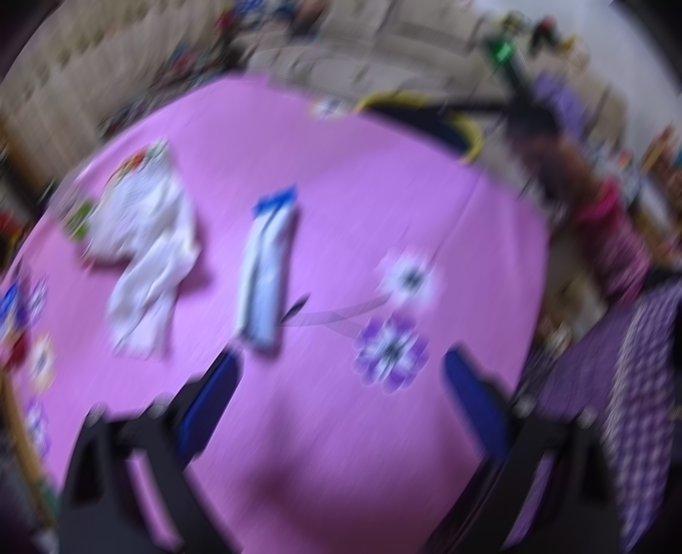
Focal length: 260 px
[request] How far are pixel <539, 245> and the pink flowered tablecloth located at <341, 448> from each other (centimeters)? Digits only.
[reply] 26.3
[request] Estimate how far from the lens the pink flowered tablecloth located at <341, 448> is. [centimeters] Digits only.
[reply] 13.4
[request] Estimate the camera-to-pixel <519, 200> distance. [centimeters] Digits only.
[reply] 24.3
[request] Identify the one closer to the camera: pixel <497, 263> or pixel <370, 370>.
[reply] pixel <370, 370>
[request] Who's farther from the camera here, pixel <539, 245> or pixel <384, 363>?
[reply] pixel <539, 245>
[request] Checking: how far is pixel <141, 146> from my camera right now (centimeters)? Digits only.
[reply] 25.2
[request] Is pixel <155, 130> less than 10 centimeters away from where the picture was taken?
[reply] no
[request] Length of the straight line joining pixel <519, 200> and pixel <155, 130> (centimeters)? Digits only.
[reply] 49.4
